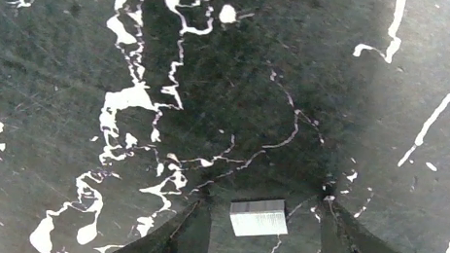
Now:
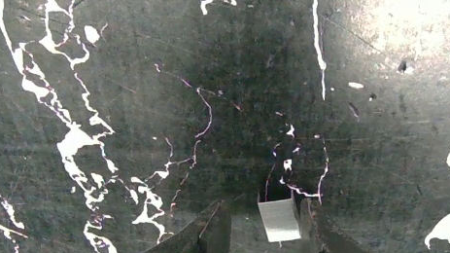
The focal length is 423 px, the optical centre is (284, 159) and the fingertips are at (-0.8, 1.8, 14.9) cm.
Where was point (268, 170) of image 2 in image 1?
[307, 197]
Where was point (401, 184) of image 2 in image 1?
[405, 245]
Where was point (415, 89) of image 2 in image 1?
out of view
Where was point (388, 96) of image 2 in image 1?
[447, 184]
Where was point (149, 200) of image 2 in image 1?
[172, 178]
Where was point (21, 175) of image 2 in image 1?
[39, 102]
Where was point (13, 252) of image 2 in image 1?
out of view
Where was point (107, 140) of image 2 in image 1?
[168, 112]
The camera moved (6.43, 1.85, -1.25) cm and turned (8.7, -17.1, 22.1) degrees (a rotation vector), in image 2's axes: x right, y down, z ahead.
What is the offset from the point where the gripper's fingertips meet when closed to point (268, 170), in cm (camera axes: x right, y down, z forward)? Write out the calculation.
Match in image 1: (307, 197)
Lens distortion: small
Corrected for the turn = (307, 197) rotated by (-8.7, 17.1, -22.1) degrees = (466, 228)
Disparity in x = 466 - 268 = 198 px
Pixels from centre = 466 - 284 = 182 px
Depth = (focal length · move right - pixels from centre · move ahead) / disparity = (423 · 6.43 - 182 · (-1.25)) / 198 = (2719.89 - (-227.5)) / 198 = 2947.39 / 198 = 14.9 cm
Right of the camera = (x - centre x) · depth / focal length = (268 - 284) · 14.9 / 423 = -0.6 cm
Down from the camera = (y - centre y) · depth / focal length = (170 - 159) · 14.9 / 423 = 0.4 cm
Offset = (right, down, depth) - fingertips = (-0.6, 0.4, 14.9) - (-0.8, 1.8, 14.9) = (0.2, -1.4, 0.0) cm
Between the fingers? maybe
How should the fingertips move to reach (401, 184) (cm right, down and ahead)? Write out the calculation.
Match in image 1: (405, 245)
Lens distortion: small
Corrected for the turn = (405, 245) rotated by (-8.7, 17.1, -22.1) degrees = (609, 242)
Disparity in x = 609 - 401 = 208 px
Pixels from centre = 609 - 284 = 325 px
Depth = (focal length · move right - pixels from centre · move ahead) / disparity = (423 · 6.43 - 325 · (-1.25)) / 208 = (2719.89 - (-406.25)) / 208 = 3126.14 / 208 = 15.0 cm
Right of the camera = (x - centre x) · depth / focal length = (401 - 284) · 15.0 / 423 = 4.1 cm
Down from the camera = (y - centre y) · depth / focal length = (184 - 159) · 15.0 / 423 = 0.9 cm
Offset = (right, down, depth) - fingertips = (4.1, 0.9, 15.0) - (-0.8, 1.8, 14.9) = (4.9, -0.9, 0.1) cm
Between the fingers? maybe
